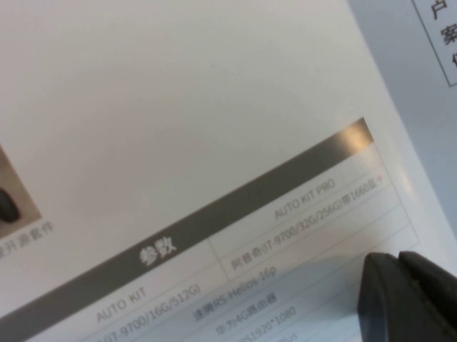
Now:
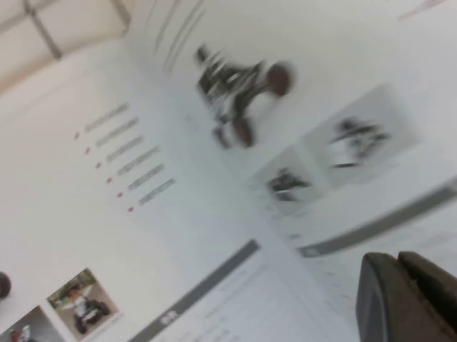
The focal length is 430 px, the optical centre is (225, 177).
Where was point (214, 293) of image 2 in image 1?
[262, 218]
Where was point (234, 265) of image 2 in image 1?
[312, 168]
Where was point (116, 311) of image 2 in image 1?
[37, 216]
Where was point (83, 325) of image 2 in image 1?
out of view
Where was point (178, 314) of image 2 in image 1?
[176, 248]
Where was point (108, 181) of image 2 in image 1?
out of view
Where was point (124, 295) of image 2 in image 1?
[60, 184]
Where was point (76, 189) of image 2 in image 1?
out of view
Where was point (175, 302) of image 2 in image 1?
[175, 221]
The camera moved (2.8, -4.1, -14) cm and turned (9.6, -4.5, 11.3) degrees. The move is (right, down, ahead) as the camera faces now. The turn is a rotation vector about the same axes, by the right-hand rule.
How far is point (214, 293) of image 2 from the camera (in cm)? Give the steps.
Match in image 1: (262, 218)
Lens distortion: small
Without the rotation = (262, 218) rotated by (-9.6, 4.5, -11.3) degrees = (313, 281)
Disparity in x = 313 - 214 = 99 px
Pixels from centre = 313 - 225 = 88 px
Depth = (focal length * move right - pixels from centre * move ahead) / disparity = (430 * 2.8 - 88 * (-14)) / 99 = (1204 - (-1232)) / 99 = 2436 / 99 = 24.6 cm
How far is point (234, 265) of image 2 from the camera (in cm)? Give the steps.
Match in image 1: (312, 168)
Lens distortion: small
Without the rotation = (312, 168) rotated by (-9.6, 4.5, -11.3) degrees = (352, 220)
Disparity in x = 352 - 234 = 118 px
Pixels from centre = 352 - 225 = 127 px
Depth = (focal length * move right - pixels from centre * move ahead) / disparity = (430 * 2.8 - 127 * (-14)) / 118 = (1204 - (-1778)) / 118 = 2982 / 118 = 25.3 cm
